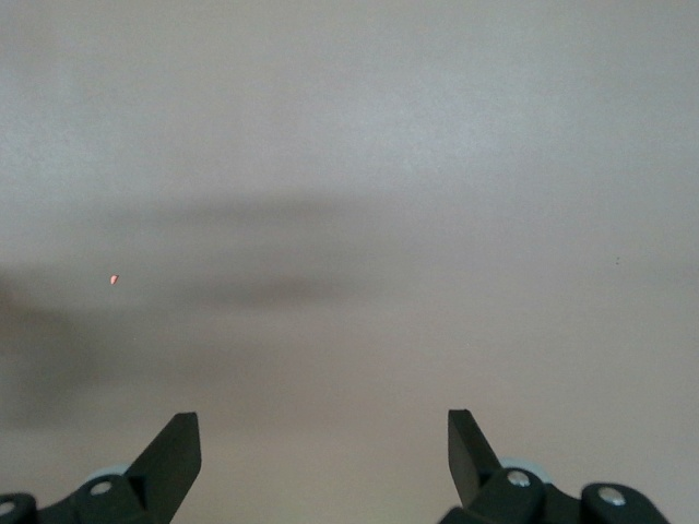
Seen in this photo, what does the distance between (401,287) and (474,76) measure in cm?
26.7

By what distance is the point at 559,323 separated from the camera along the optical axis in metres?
0.555

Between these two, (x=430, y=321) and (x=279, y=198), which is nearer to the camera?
(x=279, y=198)

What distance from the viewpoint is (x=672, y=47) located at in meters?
0.475

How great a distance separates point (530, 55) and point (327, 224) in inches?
12.07

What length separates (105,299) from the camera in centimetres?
56.1

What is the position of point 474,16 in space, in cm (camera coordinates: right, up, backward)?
(13.8, 27.8, -47.2)

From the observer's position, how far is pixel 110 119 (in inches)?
19.94

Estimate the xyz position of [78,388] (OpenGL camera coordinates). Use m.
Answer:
(-0.388, -0.176, -0.593)

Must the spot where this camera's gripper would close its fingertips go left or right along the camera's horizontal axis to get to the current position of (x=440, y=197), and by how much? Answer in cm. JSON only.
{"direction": "right", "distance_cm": 12.0}

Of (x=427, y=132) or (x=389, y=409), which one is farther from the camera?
(x=389, y=409)

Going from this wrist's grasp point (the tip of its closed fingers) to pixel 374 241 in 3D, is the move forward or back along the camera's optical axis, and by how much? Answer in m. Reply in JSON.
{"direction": "forward", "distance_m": 0.371}

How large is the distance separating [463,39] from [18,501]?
20.94 inches

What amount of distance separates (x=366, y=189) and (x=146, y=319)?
13.42 inches

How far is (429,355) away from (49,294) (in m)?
0.516

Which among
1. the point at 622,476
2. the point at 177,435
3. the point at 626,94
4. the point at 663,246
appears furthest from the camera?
the point at 622,476

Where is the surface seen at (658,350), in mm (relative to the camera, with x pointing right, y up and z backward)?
(410, -117, -562)

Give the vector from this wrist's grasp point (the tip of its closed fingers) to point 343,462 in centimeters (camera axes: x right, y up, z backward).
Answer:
(-0.2, -22.9, -44.9)

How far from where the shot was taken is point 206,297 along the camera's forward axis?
557 millimetres

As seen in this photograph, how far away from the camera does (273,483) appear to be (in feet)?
2.046

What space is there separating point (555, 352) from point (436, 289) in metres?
0.186

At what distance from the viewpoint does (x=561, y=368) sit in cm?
57.1

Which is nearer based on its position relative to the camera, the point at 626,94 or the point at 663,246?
the point at 626,94

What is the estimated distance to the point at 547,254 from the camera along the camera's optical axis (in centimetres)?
53.4

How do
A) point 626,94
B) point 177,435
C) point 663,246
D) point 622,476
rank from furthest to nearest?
point 622,476 > point 663,246 > point 626,94 > point 177,435

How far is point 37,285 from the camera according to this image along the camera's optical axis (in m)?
0.558

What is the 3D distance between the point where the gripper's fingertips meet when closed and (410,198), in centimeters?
39.3
